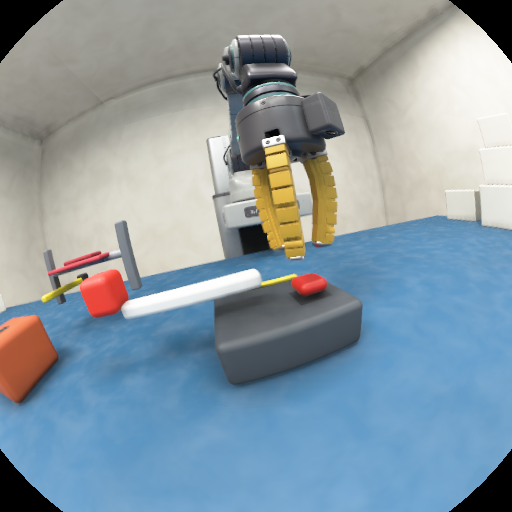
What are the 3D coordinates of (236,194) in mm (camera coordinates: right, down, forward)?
(-66, -207, 627)

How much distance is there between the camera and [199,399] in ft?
0.466

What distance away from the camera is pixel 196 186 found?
2065 millimetres

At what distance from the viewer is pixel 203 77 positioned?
1.761 m

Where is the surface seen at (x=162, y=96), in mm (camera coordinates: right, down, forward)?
(-1238, -2111, 1725)

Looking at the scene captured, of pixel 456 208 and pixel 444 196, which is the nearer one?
pixel 456 208

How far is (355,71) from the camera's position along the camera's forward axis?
5.869 feet

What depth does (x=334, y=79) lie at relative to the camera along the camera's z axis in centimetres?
203.5

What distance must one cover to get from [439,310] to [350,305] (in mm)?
160

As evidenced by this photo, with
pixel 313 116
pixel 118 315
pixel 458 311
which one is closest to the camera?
pixel 313 116

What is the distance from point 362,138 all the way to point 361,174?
63.3 centimetres

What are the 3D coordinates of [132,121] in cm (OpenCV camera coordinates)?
(-161.2, -175.6, 172.3)

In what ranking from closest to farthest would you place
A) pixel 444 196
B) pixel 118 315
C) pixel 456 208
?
pixel 118 315
pixel 456 208
pixel 444 196

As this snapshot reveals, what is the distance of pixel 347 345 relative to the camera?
17.5 centimetres

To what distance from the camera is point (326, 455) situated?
72 millimetres

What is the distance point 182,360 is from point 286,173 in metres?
0.233

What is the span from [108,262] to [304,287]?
268.1cm

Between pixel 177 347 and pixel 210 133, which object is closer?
pixel 177 347

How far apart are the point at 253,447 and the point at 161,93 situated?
3.088 m

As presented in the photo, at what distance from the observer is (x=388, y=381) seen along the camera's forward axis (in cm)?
11.6

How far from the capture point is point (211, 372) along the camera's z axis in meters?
0.180

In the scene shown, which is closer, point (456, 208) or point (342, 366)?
point (342, 366)

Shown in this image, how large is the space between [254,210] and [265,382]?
0.499 m
